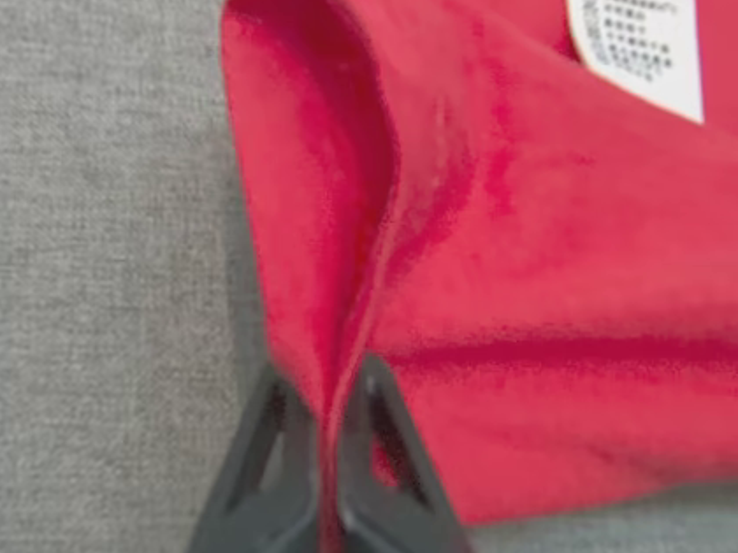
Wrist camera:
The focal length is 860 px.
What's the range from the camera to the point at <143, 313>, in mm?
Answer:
134
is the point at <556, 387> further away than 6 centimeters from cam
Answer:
yes
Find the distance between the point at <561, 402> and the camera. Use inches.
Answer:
5.2
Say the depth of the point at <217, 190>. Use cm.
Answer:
14.5
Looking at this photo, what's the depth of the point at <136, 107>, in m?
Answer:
0.149
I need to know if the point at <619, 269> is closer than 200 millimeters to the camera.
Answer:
yes
